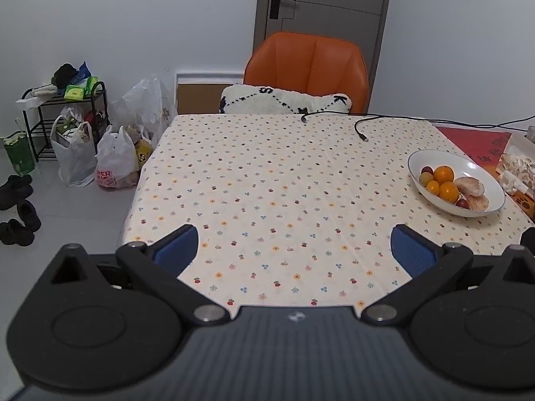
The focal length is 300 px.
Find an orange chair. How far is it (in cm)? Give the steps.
Position in the image: (307, 71)
Opposite edges: (254, 51), (369, 81)
Apparent size = √((369 - 254)² + (81 - 51)²) = 119 px
Real size ≈ 45.3 cm
Distance from the camera = focal length × real size / apparent size = 300 × 45.3 / 119 = 114.2 cm
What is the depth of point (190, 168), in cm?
47.8
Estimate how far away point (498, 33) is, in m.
0.955
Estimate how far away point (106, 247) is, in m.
1.138
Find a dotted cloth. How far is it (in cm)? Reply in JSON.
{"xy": [283, 178], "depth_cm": 49.0}
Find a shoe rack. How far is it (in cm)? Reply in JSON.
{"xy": [61, 102], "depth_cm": 138.3}
